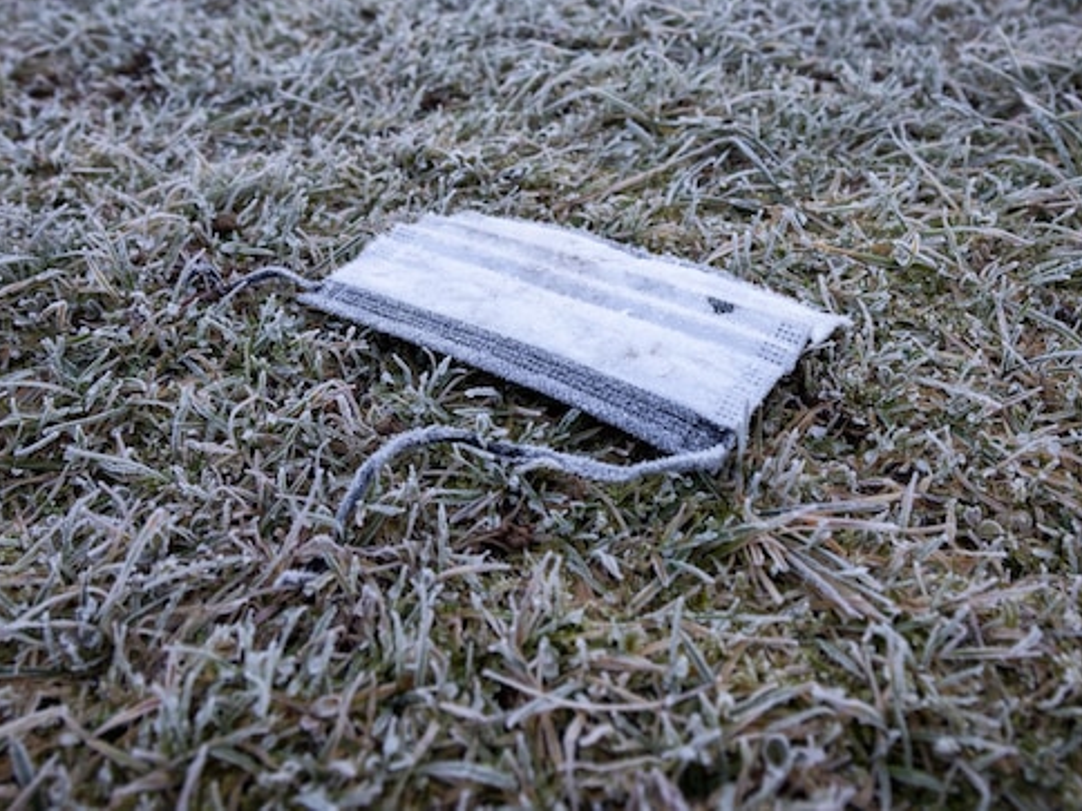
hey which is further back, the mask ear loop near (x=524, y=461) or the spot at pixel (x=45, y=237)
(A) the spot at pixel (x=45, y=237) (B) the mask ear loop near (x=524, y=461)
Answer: A
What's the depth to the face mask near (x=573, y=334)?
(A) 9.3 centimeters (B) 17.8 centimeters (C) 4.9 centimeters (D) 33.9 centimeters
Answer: D
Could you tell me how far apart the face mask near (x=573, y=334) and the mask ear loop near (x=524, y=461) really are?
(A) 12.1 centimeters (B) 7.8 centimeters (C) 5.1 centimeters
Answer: C
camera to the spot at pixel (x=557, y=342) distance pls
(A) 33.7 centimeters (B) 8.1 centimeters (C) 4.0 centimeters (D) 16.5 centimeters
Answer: A
